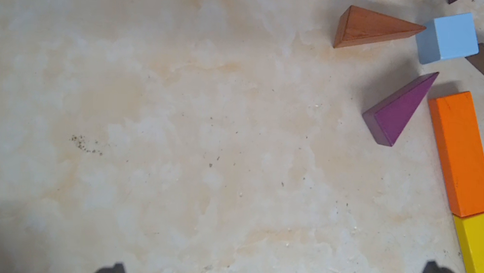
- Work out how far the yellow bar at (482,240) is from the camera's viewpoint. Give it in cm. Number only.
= 25.3
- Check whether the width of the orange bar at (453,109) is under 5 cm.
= yes
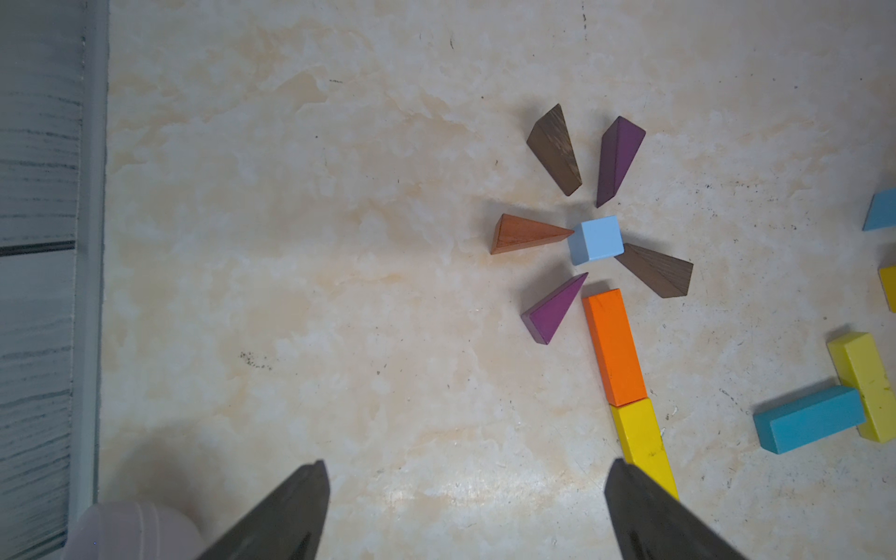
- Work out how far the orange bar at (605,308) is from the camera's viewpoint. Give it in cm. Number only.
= 26.1
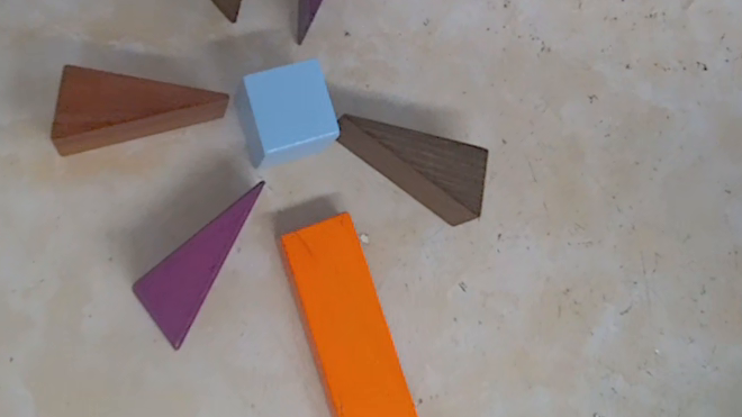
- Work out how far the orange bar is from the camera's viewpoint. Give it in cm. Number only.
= 28.3
